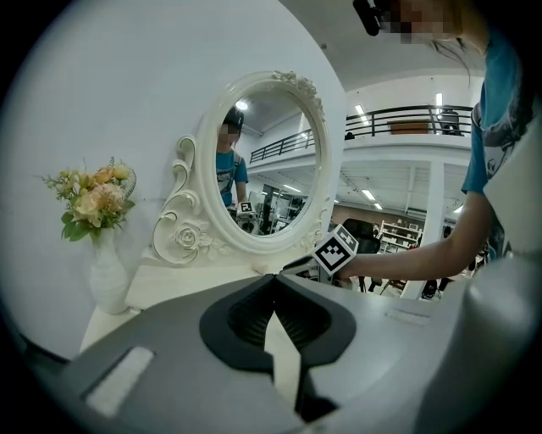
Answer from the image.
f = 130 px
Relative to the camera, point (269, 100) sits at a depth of 0.358 m.
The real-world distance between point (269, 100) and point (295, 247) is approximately 0.575 m.
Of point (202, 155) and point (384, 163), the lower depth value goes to point (202, 155).
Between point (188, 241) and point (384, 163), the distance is 3.038 m.
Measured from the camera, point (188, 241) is 0.269 m away.
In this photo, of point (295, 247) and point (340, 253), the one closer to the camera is point (340, 253).
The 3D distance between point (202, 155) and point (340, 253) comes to 0.366 m.
